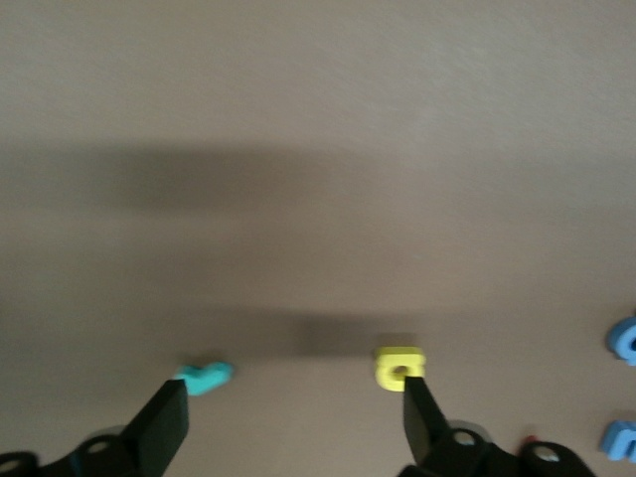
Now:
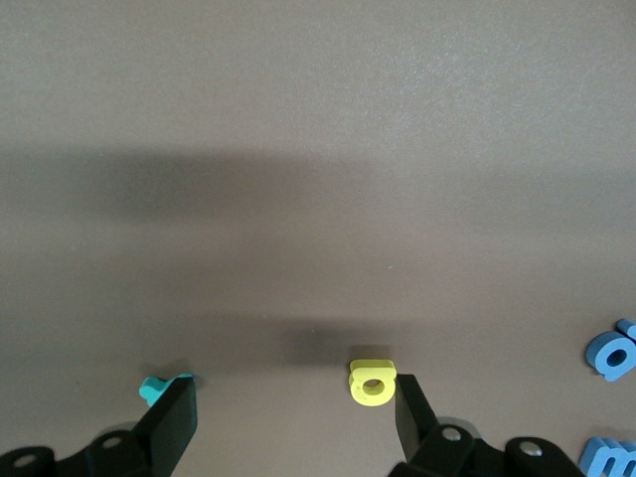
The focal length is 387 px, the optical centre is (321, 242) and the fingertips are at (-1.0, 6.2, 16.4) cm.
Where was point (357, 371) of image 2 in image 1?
[382, 358]
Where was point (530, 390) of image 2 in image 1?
[553, 375]
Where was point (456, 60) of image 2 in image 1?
[482, 54]
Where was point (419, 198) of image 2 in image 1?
[443, 189]
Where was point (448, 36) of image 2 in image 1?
[475, 31]
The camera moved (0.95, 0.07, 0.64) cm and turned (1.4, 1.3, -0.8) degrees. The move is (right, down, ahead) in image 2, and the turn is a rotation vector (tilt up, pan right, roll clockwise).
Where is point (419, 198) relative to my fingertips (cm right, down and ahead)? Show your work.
In image 1: (443, 189)
Lens distortion: small
With the camera's turn undone = (443, 189) rotated by (-1.4, -1.3, 0.8) degrees = (434, 201)
Disparity in x = 434 - 419 = 15 px
Pixels from centre = 434 - 321 = 113 px
Depth = (focal length · move right - pixels from centre · move ahead) / disparity = (387 · 0.95 - 113 · 0.64) / 15 = (367.65 - 72.32) / 15 = 295.33 / 15 = 19.7 cm
Right of the camera = (x - centre x) · depth / focal length = (419 - 321) · 19.7 / 387 = 5.0 cm
Down from the camera = (y - centre y) · depth / focal length = (198 - 242) · 19.7 / 387 = -2.2 cm
Offset = (right, down, depth) - fingertips = (5.0, -2.2, 19.7) - (-1.0, 6.2, 16.4) = (6.0, -8.4, 3.3) cm
Is that point where the fingertips would close? no
